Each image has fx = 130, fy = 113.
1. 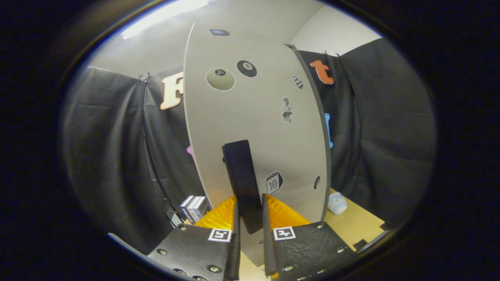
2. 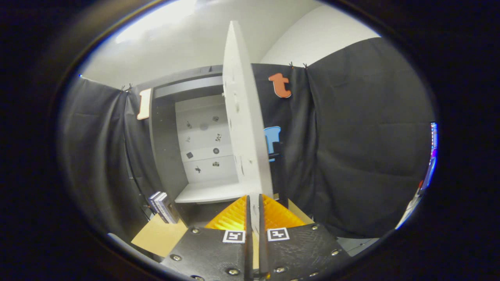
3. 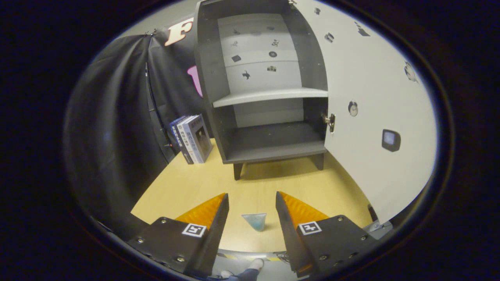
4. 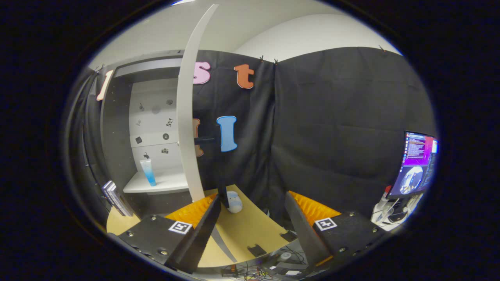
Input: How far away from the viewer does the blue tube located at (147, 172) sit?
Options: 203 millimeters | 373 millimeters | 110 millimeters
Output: 373 millimeters
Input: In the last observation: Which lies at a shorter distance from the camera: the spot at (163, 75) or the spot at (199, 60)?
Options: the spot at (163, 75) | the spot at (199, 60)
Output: the spot at (163, 75)
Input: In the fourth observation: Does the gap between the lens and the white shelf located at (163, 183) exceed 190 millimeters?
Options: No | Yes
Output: Yes
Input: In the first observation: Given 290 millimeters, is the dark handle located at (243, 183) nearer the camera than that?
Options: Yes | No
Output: Yes
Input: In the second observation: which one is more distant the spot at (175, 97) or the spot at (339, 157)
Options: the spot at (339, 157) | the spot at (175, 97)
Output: the spot at (339, 157)
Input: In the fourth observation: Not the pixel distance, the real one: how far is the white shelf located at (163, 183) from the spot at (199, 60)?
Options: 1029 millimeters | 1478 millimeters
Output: 1029 millimeters
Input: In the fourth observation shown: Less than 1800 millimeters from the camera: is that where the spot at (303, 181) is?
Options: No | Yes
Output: Yes
